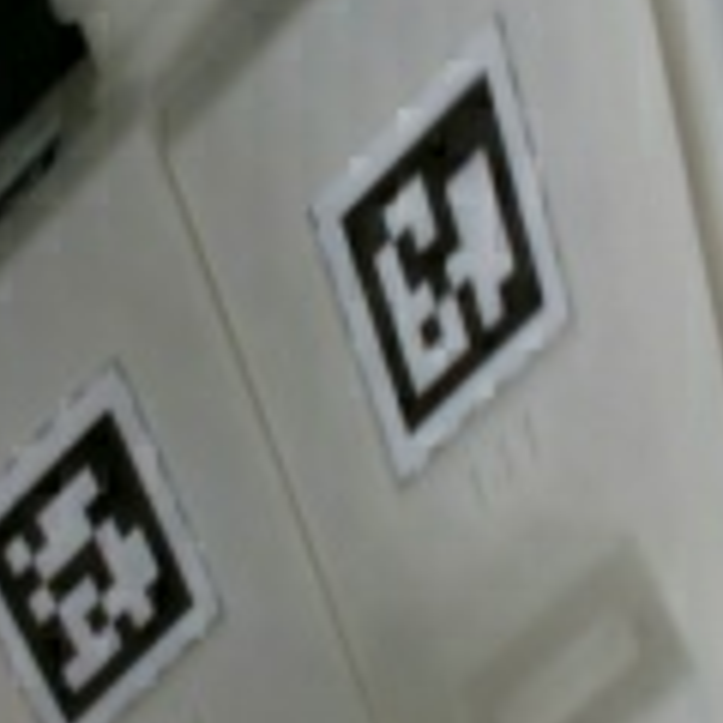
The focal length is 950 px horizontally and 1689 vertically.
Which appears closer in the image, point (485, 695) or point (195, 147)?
point (195, 147)

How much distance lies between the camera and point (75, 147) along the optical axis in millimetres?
114

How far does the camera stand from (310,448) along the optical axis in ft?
0.39

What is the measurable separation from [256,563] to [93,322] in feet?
0.09

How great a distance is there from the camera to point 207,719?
0.415 feet

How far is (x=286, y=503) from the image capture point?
4.77 inches

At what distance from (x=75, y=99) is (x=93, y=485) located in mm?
44

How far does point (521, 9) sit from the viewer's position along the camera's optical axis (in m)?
0.11

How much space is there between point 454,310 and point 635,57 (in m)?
0.03

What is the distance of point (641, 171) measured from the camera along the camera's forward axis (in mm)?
119

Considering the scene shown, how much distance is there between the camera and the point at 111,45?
0.12 m

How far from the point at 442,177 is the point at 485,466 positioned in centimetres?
2.3

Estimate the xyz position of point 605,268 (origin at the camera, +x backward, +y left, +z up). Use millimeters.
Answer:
(-121, -30, 6)

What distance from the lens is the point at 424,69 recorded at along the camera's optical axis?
11.1 cm

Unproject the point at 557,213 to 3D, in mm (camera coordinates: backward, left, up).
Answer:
(-118, -24, 10)

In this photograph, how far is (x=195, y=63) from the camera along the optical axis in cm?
11.5

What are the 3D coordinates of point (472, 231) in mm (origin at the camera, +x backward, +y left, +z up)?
(-117, -13, 9)

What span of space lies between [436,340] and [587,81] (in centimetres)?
2.5

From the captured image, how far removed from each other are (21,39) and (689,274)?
107 mm
